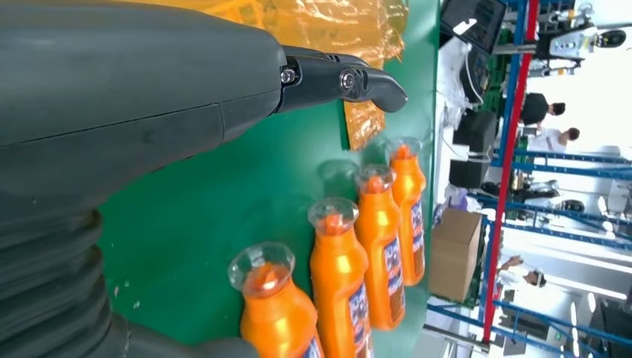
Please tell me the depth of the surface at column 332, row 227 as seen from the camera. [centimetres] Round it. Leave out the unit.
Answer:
38
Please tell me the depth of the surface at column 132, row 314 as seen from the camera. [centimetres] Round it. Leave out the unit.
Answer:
23
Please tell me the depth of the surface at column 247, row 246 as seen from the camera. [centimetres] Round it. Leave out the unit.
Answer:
33
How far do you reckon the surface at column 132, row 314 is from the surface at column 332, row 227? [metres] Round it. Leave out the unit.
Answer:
0.22
